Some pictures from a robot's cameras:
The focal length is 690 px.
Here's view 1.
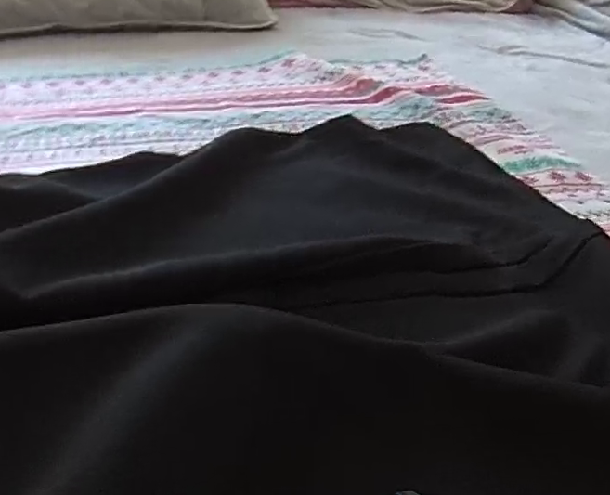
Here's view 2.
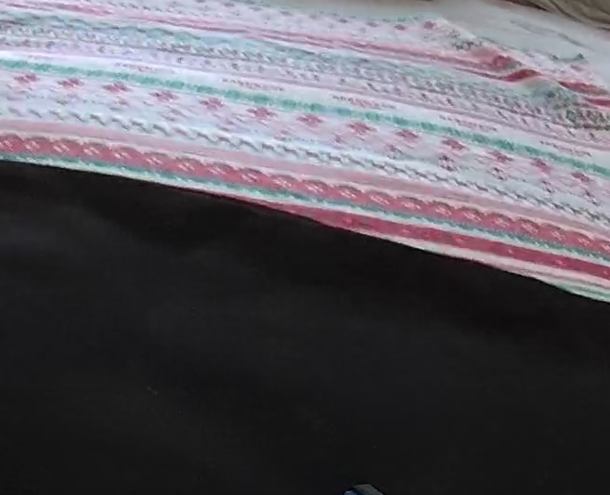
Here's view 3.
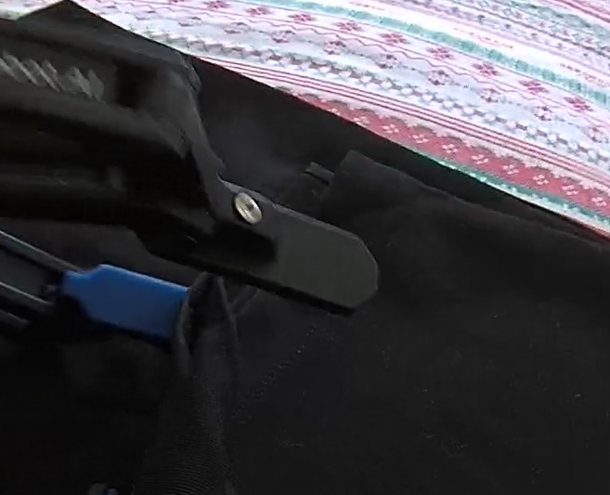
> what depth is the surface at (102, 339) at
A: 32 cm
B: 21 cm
B: 21 cm
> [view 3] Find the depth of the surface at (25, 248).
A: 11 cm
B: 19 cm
B: 19 cm
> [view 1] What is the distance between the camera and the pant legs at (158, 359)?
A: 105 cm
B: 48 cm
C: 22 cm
C: 22 cm
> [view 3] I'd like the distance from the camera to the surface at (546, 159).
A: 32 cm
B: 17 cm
A: 32 cm
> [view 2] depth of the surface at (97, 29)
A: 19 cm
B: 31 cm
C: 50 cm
C: 50 cm
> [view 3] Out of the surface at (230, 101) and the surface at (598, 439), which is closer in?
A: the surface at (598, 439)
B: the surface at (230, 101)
A: the surface at (598, 439)
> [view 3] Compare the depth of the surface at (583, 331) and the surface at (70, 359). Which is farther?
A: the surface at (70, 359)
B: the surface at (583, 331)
B: the surface at (583, 331)
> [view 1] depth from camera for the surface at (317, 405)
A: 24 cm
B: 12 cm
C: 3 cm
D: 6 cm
A: 24 cm
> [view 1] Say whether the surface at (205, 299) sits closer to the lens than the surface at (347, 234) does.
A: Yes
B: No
A: Yes
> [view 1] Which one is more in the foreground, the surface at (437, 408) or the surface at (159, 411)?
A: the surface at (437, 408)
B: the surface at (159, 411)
B: the surface at (159, 411)
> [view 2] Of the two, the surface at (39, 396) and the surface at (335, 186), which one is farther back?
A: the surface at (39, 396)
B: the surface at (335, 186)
B: the surface at (335, 186)
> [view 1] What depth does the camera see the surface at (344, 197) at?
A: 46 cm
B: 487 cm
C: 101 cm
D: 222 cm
A: 46 cm
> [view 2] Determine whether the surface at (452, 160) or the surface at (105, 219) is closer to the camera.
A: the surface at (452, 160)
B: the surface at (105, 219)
B: the surface at (105, 219)
